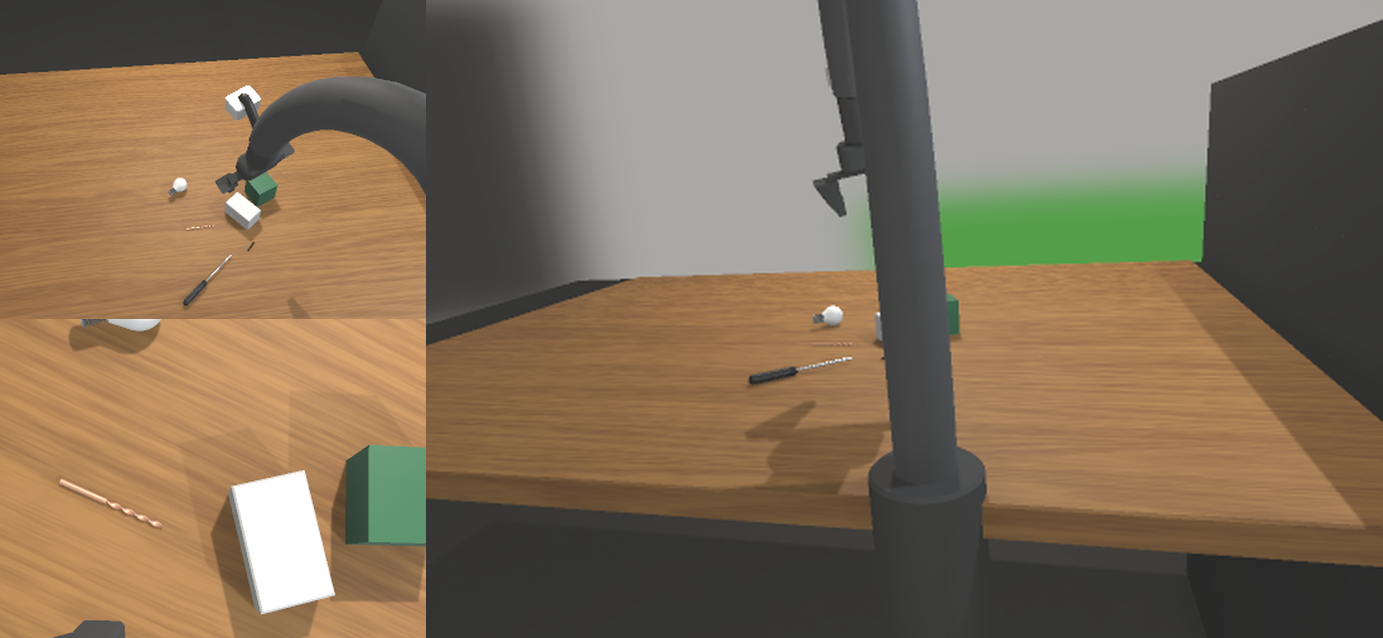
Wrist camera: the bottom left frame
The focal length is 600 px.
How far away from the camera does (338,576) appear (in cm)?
33.4

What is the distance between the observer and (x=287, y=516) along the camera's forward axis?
301mm

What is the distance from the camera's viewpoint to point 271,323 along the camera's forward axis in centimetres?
35.4

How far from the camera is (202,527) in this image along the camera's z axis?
33.7 centimetres

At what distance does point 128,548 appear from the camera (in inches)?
13.18

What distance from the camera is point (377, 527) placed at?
289 millimetres
